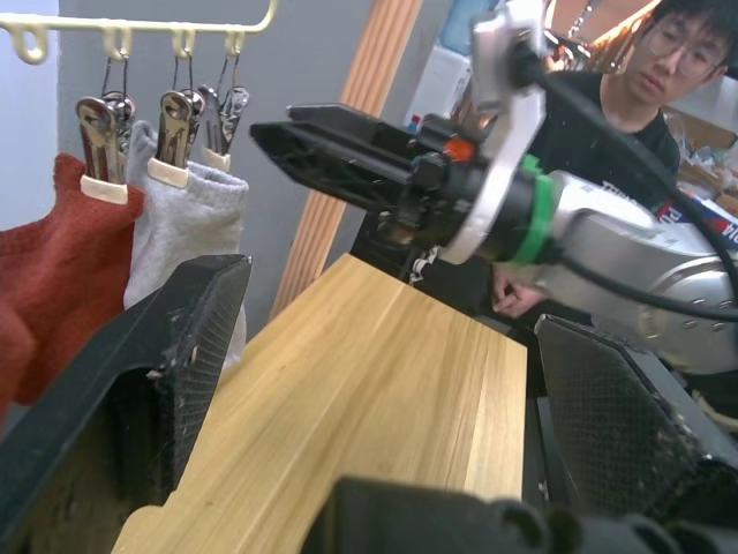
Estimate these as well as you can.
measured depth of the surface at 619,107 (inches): 34
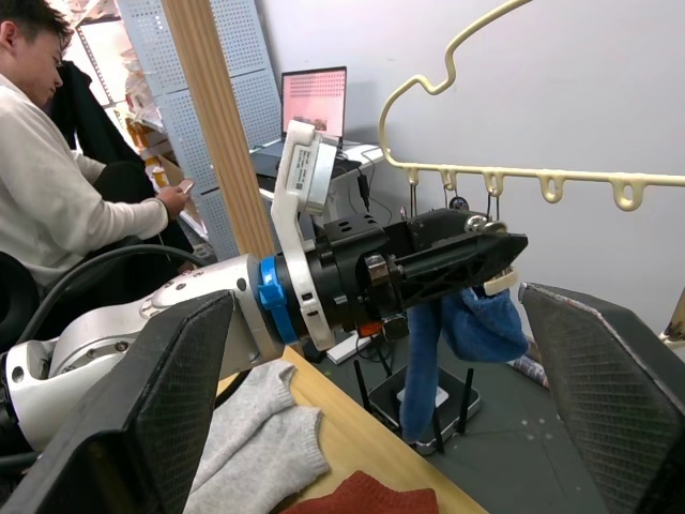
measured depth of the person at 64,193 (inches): 34
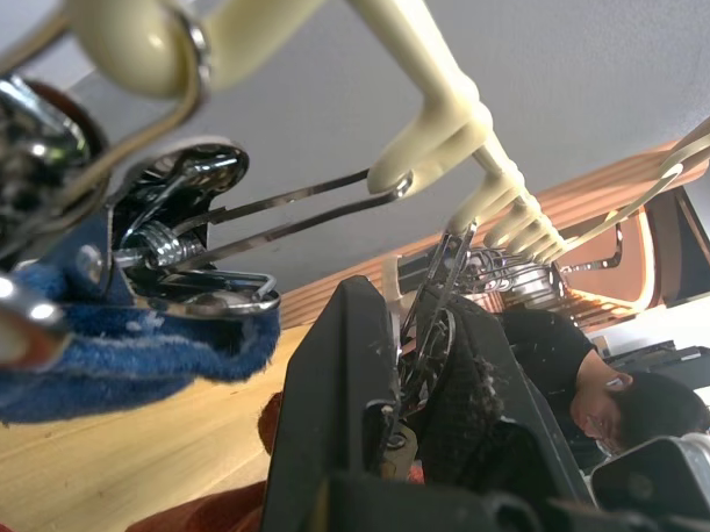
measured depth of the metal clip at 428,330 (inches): 3
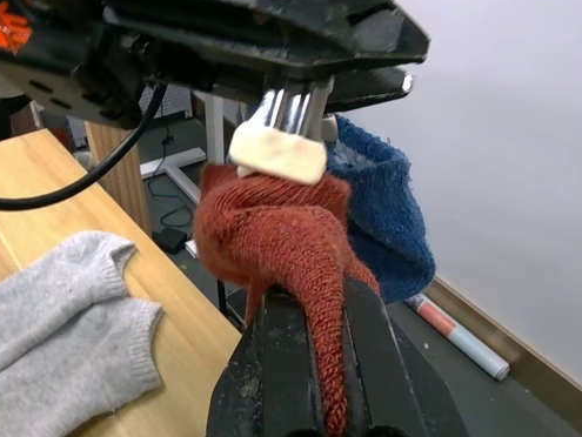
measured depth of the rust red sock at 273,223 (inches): 3
